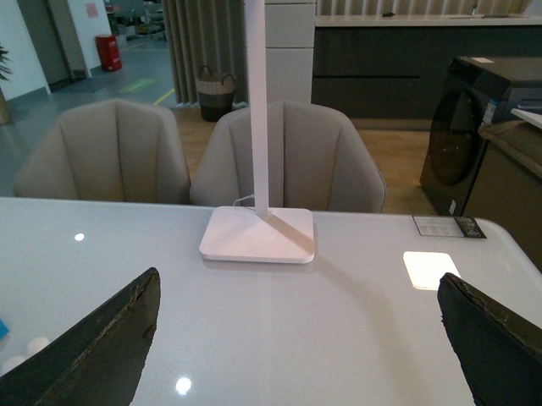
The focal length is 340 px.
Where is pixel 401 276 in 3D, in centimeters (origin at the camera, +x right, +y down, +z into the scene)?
(23.9, 12.6, 61.4)

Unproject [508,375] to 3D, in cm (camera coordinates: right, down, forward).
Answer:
(5.3, 3.7, 7.4)

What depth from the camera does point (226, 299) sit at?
0.574 metres

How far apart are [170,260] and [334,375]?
0.366 m

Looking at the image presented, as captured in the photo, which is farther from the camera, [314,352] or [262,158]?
[262,158]

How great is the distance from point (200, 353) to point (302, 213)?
37.2 cm

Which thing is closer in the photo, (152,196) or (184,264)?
(184,264)

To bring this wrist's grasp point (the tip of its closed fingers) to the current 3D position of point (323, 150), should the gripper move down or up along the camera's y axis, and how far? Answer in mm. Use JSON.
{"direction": "up", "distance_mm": 177}

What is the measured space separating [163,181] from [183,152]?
0.102m

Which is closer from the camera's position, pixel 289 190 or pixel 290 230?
pixel 290 230

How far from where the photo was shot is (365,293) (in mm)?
579

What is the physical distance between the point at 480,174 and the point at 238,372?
1640 millimetres

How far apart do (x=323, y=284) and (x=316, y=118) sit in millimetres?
500

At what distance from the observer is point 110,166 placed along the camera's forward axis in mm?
1013

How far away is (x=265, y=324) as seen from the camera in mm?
530

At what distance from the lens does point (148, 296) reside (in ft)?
0.295

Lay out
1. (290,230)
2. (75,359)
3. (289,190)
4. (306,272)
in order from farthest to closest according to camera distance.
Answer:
(289,190) → (290,230) → (306,272) → (75,359)

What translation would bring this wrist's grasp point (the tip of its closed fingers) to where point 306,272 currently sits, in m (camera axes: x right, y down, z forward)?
(0.057, 0.099, 0.525)

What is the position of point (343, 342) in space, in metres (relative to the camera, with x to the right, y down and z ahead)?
(0.108, 0.202, 0.501)

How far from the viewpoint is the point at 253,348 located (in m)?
0.495

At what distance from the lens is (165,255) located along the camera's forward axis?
0.668 meters

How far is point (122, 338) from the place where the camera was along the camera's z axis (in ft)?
0.254

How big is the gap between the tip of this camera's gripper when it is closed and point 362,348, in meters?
0.450

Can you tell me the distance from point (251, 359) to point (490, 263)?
48.6cm

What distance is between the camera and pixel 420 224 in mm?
735

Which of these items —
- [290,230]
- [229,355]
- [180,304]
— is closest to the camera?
[229,355]

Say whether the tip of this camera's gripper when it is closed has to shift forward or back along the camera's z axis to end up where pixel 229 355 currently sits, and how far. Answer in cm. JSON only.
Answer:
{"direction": "forward", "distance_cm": 38.5}
